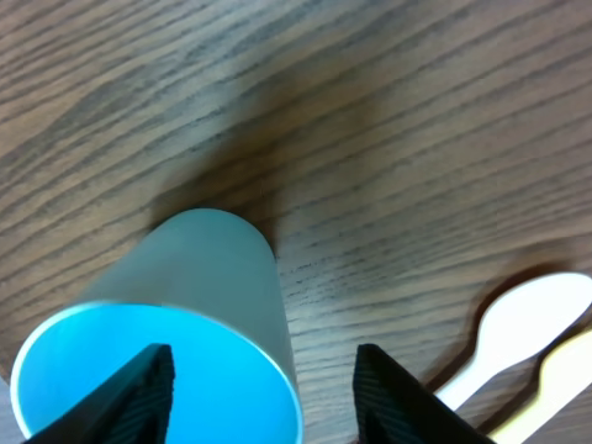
Between the white spoon at <538, 308> and the blue cup at <188, 295>, the end effector is closest to the blue cup.
